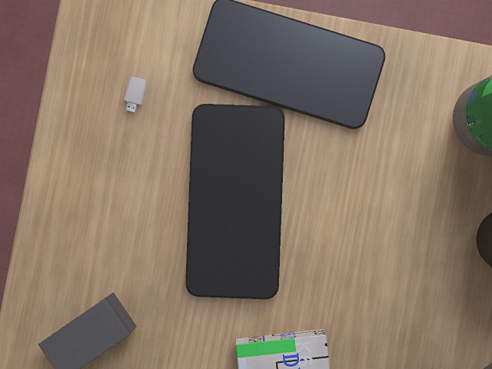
- Camera-to-plug at <134, 93> range? Tell me briefly.
- 66.2 cm, roughly.
- Depth reading at the phone at <235, 201>? Answer in a sentence.
- I'd say 65.9 cm.
- Where along the depth axis is the block at <88, 334>, counting from the camera? Tell me briefly.
- 62.3 cm, roughly.
- So how far away from us is pixel <38, 351> in this picture? Answer in a sentence.
- It's about 66.6 cm away.
- In this picture, how far from the camera is pixel <214, 263>? Answer in a sentence.
- Pixel <214, 263> sits about 65.9 cm away.
- Need depth of pixel <214, 239> from the camera. Tell me briefly.
- Roughly 65.9 cm.
- Distance of pixel <263, 250> from the lens? Tell me briefly.
- Somewhere near 65.9 cm.
